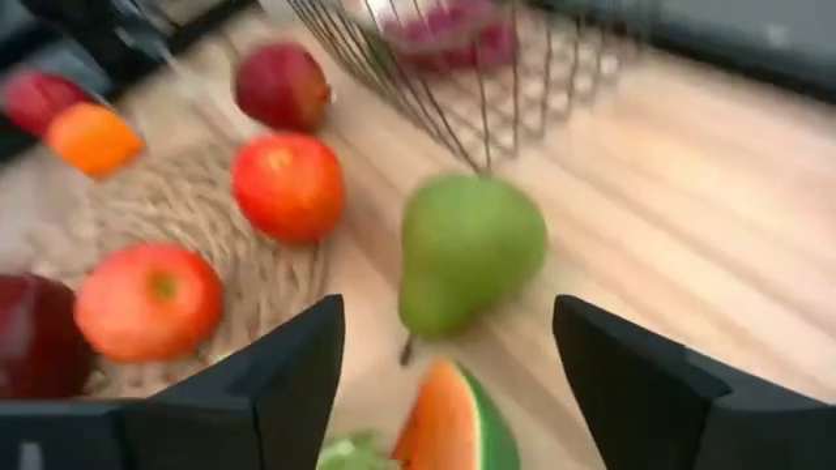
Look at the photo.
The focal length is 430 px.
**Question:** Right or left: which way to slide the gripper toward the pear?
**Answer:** right

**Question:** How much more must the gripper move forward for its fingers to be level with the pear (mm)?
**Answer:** 94 mm

